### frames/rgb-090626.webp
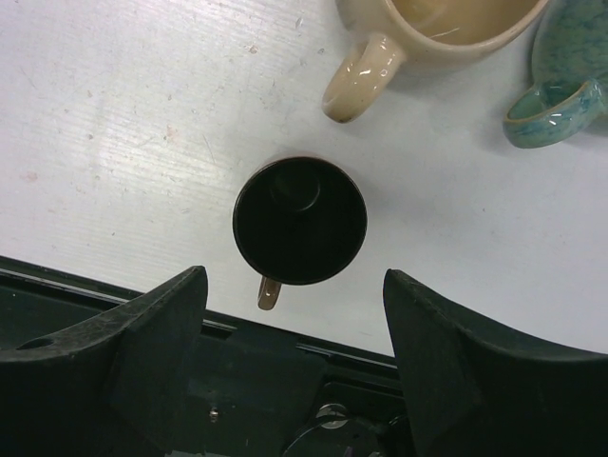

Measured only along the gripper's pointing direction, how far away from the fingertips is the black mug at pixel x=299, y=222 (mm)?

About 87mm.

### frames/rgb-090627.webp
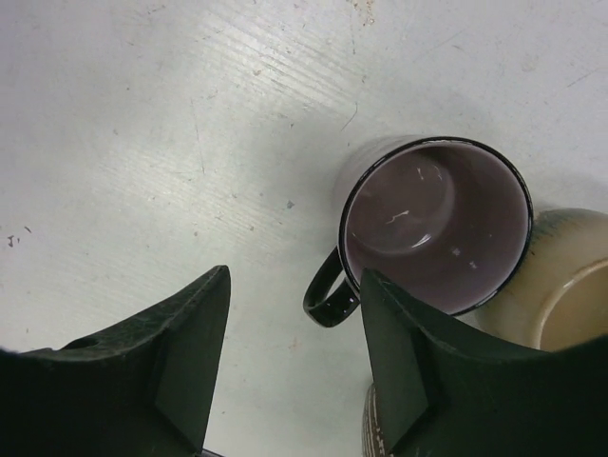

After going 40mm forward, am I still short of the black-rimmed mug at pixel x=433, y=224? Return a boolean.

True

